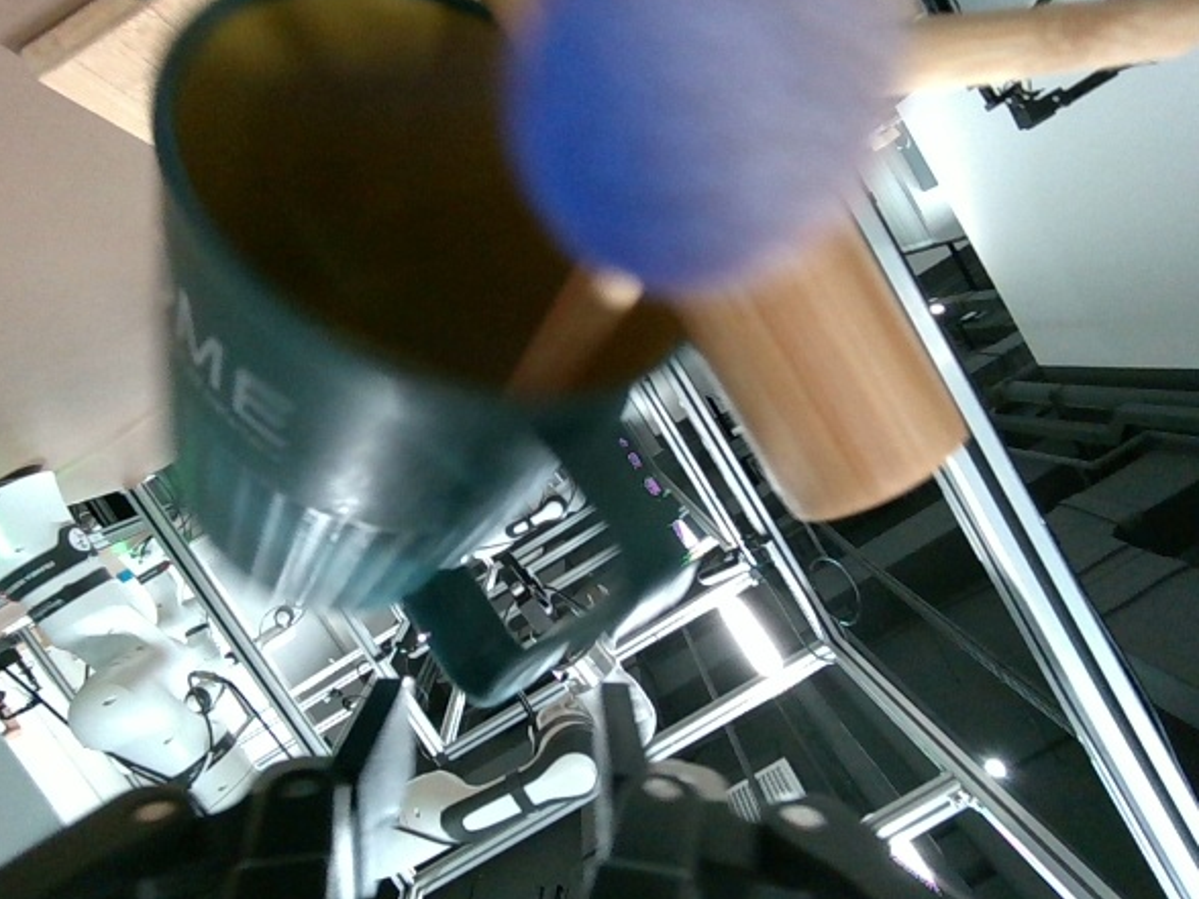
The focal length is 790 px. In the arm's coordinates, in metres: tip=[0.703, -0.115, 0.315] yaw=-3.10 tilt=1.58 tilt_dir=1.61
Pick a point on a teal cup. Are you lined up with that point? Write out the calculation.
Teal cup: pixel (368, 274)
Spot straight below the gripper: (437, 658)
Error right in the picture ≈ 0.034 m, after correcting for the viewing angle (in raw pixels, the point is left of the landing spot)
Error up in the picture ≈ 0.015 m
Picture right, in the arm's axes = (cos(yaw), sin(yaw)) = (cos(-3.10), sin(-3.10)) = (-0.999, -0.042)
Picture up, in the arm's axes = (-sin(yaw), cos(yaw)) = (0.042, -0.999)
Move = error right × picture right + error up × picture up = 0.034 × (-0.999, -0.042) + 0.015 × (0.042, -0.999) = (-0.033, -0.016) m
Goal = tip + move = (0.703, -0.115) + (-0.033, -0.016) = (0.670, -0.131) m
Length of the move = √((-0.033)² + (-0.016)²) = 0.037 m
Lined up (within 0.02 m)? 0.037 ≥ 0.02, so no
